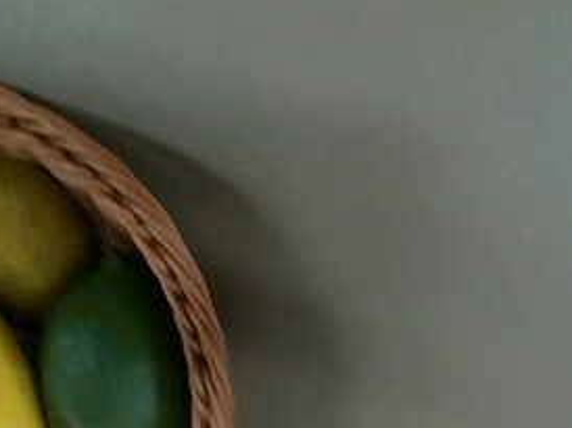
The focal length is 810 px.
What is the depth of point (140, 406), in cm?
31.2
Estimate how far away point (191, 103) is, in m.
0.35
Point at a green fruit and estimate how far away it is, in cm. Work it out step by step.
Location: (113, 358)
Edge pixels: (41, 381), (182, 356)
Size in the image = sqrt((182 - 41)^2 + (381 - 356)^2) = 143 px
Actual size ≈ 5.6 cm
Distance = focal length * actual size / size in the image = 810 * 5.6 / 143 = 31.7 cm
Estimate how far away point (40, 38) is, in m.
0.36
